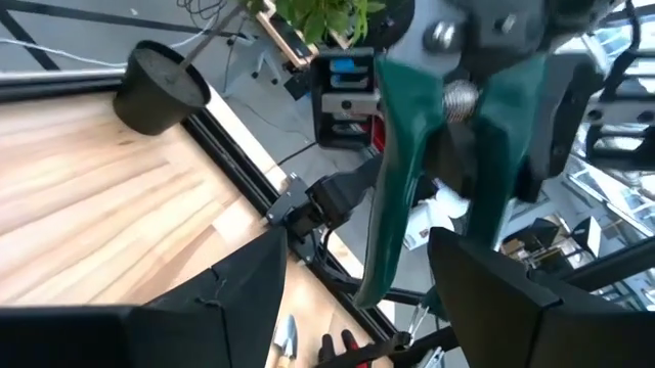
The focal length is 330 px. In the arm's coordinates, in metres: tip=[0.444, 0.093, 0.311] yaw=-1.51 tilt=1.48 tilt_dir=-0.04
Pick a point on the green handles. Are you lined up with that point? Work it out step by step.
Green handles: pixel (394, 204)
Where the gripper would land if it went straight down: below the image
Offset right in the image ≈ -0.003 m
Offset up in the image ≈ 0.005 m
Image right, in the arm's axes = (cos(yaw), sin(yaw)) = (cos(-1.51), sin(-1.51)) = (0.061, -0.998)
Image up, in the arm's axes = (-sin(yaw), cos(yaw)) = (0.998, 0.061)
Move = offset right · image right + offset up · image up = -0.003 · (0.061, -0.998) + 0.005 · (0.998, 0.061) = (0.005, 0.003) m
New position = tip + move = (0.444, 0.093) + (0.005, 0.003) = (0.449, 0.096) m
Distance to move = √(0.005² + 0.003²) = 0.006 m
Lined up (within 0.02 m)? 0.006 < 0.02, so yes
